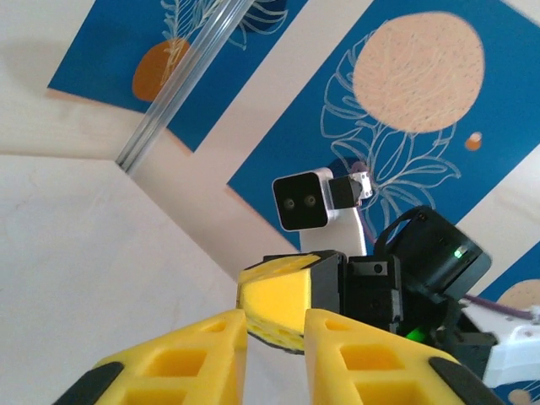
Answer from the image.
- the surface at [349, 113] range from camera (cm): 69.0
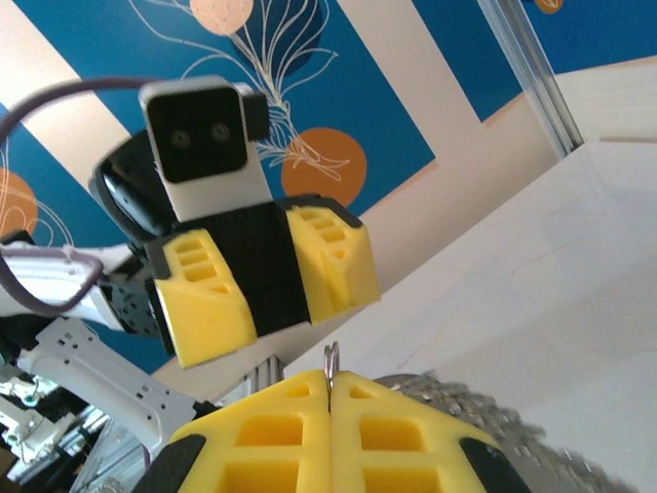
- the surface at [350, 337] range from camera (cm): 70.4
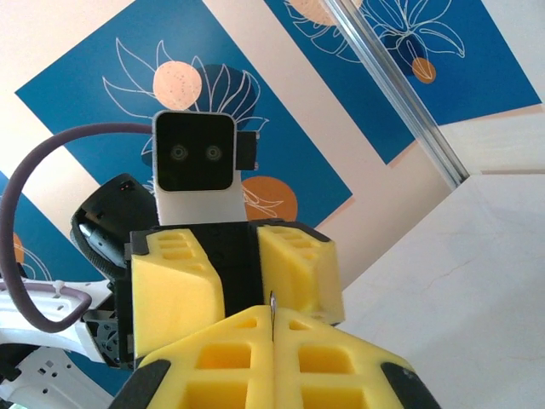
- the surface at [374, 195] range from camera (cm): 79.7
